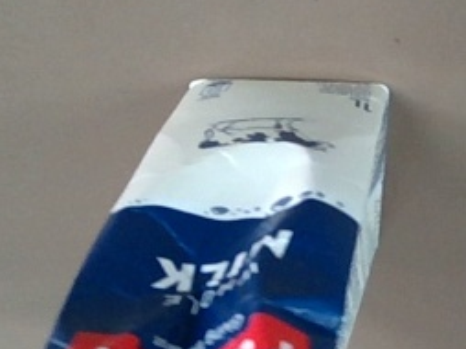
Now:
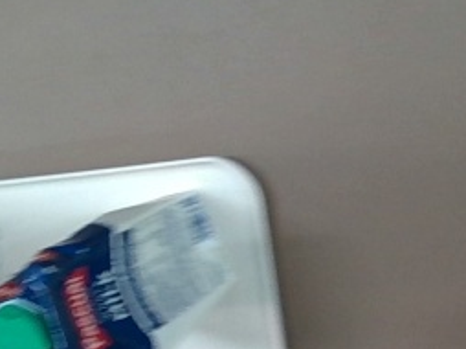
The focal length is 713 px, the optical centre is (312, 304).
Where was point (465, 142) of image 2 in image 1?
out of view
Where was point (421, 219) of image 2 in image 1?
out of view
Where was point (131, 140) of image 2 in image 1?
out of view
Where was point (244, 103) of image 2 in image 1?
out of view
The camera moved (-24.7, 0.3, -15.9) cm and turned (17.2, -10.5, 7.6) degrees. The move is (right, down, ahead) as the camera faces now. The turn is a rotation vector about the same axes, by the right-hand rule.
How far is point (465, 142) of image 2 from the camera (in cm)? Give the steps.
Same point in image 1: out of view, so can't triangulate
Depth by eye ~ 44.7 cm
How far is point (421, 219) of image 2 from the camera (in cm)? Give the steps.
Same point in image 1: out of view, so can't triangulate
Depth by eye ~ 47.0 cm
